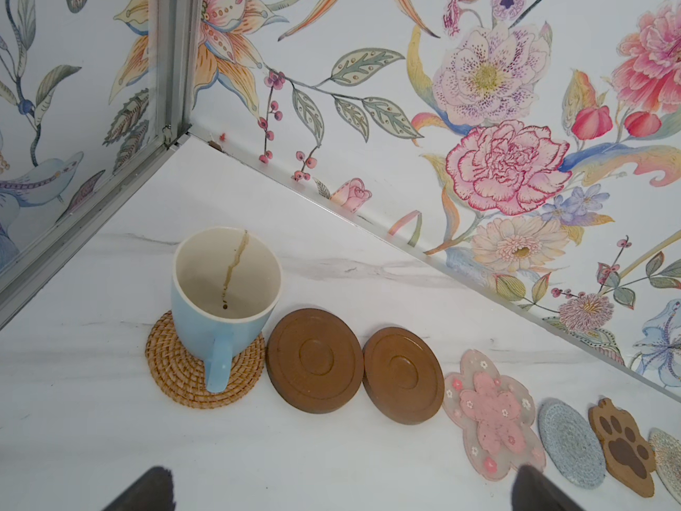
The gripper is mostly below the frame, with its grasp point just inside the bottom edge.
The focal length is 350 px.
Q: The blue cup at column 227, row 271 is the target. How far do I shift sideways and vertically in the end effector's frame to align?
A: 10.2 centimeters to the left, then 4.5 centimeters down
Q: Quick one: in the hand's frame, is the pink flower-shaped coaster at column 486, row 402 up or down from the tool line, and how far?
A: 23.9 centimeters down
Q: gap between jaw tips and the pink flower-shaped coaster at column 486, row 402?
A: ~41.4 centimeters
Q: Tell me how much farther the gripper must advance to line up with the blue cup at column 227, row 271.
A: ~23.6 centimeters
